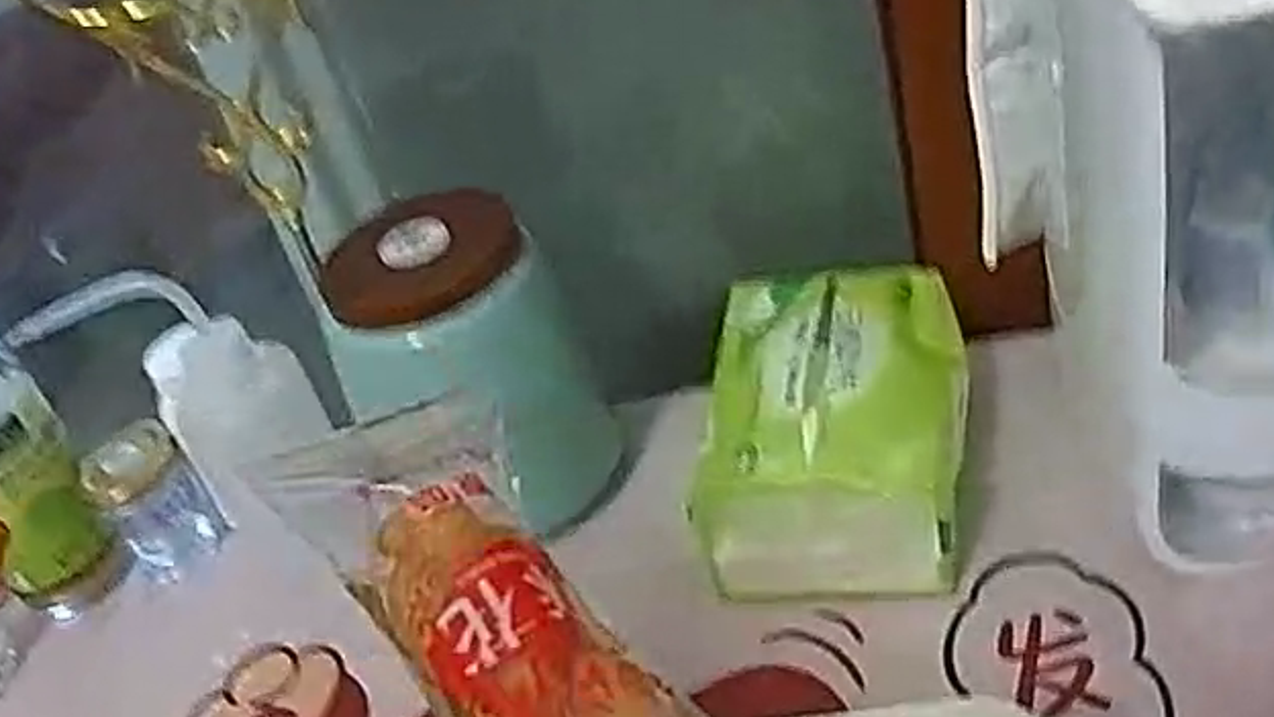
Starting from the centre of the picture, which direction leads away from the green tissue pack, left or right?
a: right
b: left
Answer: b
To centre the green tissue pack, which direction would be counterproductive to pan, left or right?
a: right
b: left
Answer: b
